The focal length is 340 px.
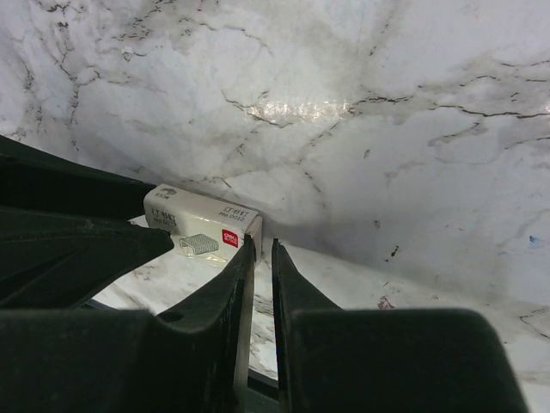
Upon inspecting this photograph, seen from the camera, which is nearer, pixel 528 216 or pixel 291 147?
pixel 528 216

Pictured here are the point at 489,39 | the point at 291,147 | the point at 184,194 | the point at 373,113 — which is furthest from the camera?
the point at 184,194

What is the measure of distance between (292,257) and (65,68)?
144mm

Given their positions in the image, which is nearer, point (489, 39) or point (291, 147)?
point (489, 39)

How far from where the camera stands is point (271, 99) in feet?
0.401

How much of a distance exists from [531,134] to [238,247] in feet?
0.368

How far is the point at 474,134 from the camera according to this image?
98mm

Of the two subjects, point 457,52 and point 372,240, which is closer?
point 457,52

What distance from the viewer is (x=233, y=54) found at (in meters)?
0.120

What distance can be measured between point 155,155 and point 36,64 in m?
0.080

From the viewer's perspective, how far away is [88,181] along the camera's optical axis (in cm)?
15.4

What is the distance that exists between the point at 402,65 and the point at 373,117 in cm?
1.8

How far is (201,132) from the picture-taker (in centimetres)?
14.5

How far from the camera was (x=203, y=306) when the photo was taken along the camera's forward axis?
8.2cm

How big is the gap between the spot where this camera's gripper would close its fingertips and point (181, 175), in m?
0.057

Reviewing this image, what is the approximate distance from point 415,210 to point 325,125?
44 millimetres

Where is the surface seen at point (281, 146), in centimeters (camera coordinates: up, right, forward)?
(2.4, 0.2, 13.1)

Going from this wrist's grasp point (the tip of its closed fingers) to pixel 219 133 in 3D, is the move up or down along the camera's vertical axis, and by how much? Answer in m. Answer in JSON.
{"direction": "up", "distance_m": 0.051}

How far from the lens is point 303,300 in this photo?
85 mm

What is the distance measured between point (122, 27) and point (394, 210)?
12.9 cm

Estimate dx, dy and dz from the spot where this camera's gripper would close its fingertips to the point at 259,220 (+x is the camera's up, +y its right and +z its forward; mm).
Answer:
(14, -2, 3)

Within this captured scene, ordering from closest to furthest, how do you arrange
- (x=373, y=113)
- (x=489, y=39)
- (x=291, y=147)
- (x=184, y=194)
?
(x=489, y=39), (x=373, y=113), (x=291, y=147), (x=184, y=194)

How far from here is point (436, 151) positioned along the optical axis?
10.5 centimetres

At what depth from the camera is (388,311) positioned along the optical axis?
0.035 m

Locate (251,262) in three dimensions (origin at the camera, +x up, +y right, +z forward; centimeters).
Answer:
(-2.3, -1.1, 14.5)

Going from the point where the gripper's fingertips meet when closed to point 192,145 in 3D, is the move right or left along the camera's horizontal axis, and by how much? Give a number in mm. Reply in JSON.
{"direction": "left", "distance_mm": 32}

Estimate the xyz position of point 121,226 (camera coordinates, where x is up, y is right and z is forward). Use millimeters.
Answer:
(-8, -65, 140)
